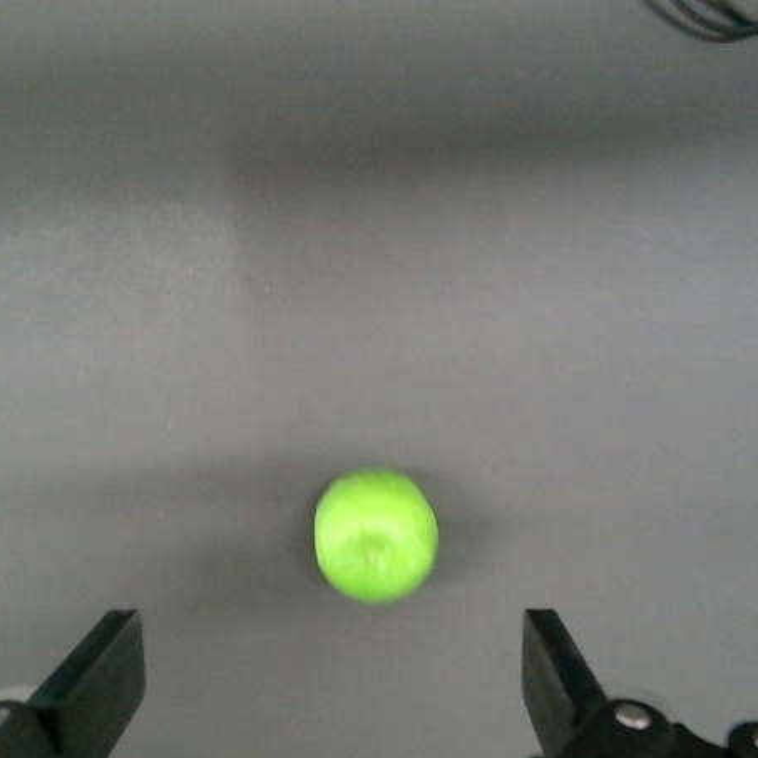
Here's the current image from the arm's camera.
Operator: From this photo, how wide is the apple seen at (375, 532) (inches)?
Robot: Maybe 2.8 inches.
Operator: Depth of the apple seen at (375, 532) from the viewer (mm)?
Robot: 361 millimeters.
